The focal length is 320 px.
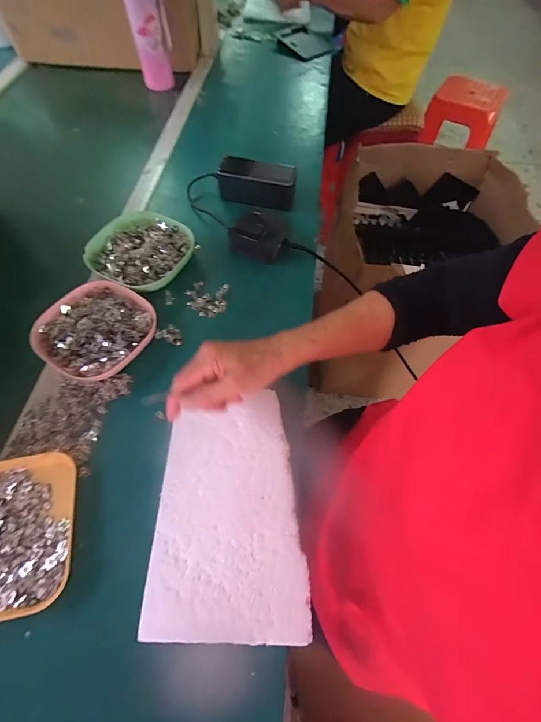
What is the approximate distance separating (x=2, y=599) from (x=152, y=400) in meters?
0.229

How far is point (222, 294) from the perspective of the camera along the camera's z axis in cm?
48.5

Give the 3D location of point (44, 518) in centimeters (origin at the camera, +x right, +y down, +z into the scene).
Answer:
(-23.3, 16.5, 33.1)

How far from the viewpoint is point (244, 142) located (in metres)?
0.716

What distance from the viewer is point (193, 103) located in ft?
2.474

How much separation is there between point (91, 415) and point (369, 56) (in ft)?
4.330

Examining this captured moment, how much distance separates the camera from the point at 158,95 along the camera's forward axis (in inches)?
30.75

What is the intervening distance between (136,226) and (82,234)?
285mm

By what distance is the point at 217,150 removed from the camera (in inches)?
27.97

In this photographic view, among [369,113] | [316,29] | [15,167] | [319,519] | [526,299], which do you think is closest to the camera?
[526,299]

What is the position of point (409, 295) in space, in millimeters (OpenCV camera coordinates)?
(148, -68, 342)

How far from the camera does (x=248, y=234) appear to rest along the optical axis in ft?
1.631

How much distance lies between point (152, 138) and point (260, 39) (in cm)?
42.5

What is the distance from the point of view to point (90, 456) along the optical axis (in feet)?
1.203

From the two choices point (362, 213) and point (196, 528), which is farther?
point (362, 213)

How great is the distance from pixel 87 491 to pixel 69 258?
50.9 centimetres

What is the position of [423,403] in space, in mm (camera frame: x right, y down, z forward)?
(135, 38, 279)

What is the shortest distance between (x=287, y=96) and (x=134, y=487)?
0.865 metres

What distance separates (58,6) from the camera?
0.735m

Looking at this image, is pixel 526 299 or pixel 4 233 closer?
pixel 526 299

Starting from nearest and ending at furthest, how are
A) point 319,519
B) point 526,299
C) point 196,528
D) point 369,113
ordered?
point 526,299 → point 196,528 → point 319,519 → point 369,113

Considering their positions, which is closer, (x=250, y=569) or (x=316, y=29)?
(x=250, y=569)

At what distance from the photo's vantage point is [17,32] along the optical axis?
767mm
